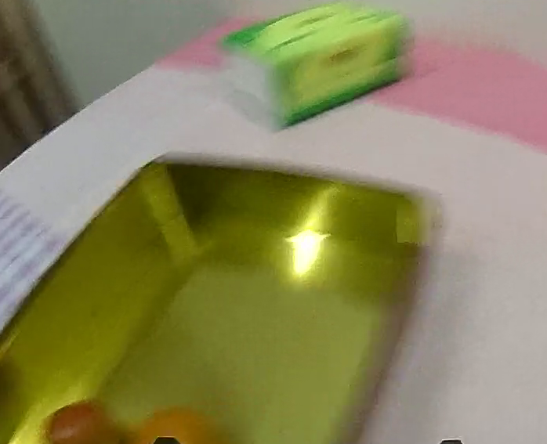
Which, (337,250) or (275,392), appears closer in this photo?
(275,392)

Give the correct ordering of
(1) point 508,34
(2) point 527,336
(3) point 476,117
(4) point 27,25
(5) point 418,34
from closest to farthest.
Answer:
(2) point 527,336
(3) point 476,117
(1) point 508,34
(5) point 418,34
(4) point 27,25

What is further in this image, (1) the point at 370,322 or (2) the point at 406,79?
(2) the point at 406,79

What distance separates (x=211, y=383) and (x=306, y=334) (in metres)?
0.05

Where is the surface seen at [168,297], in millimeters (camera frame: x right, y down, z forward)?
(-61, 42, 270)

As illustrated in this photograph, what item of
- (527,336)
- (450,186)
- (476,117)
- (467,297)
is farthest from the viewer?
(476,117)

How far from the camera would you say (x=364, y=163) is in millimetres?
332

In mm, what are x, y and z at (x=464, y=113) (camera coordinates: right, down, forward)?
(149, -92, 361)

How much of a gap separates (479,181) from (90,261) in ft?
0.80

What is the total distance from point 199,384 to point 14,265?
20.2 centimetres

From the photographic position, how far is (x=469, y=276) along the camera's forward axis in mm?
241

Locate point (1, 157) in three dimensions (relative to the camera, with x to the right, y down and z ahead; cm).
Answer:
(-66.8, -18.9, 106.2)

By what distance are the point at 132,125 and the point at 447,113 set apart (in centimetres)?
28.7

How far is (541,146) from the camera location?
31.6 cm

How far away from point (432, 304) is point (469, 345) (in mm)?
31

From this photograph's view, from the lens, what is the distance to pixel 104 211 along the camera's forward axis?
0.871 ft

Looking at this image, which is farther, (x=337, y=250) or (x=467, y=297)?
(x=337, y=250)

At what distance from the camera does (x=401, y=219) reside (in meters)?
0.24

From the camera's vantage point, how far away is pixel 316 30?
14.67 inches

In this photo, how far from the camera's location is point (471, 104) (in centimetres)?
37.0

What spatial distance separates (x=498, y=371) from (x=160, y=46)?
2.556ft

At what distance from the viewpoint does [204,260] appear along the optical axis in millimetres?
286

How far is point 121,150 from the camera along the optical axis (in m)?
0.42
